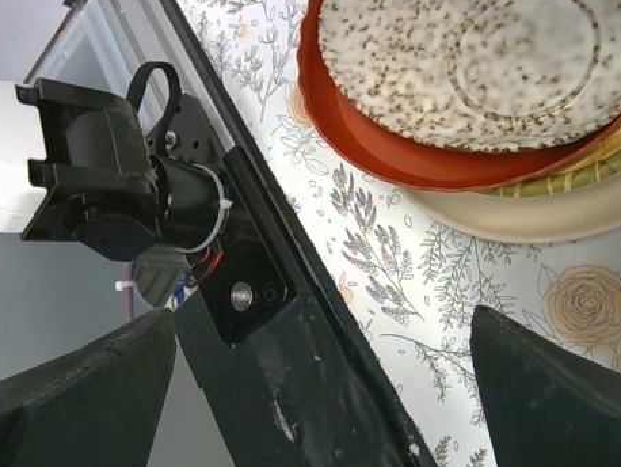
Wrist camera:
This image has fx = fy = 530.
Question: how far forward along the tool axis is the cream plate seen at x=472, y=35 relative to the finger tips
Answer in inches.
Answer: Around 6.6 in.

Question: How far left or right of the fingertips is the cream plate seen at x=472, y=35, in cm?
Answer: Right: 7.2 cm.

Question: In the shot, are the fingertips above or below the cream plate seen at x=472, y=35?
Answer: Below.

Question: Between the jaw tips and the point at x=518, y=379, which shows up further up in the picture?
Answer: The jaw tips.

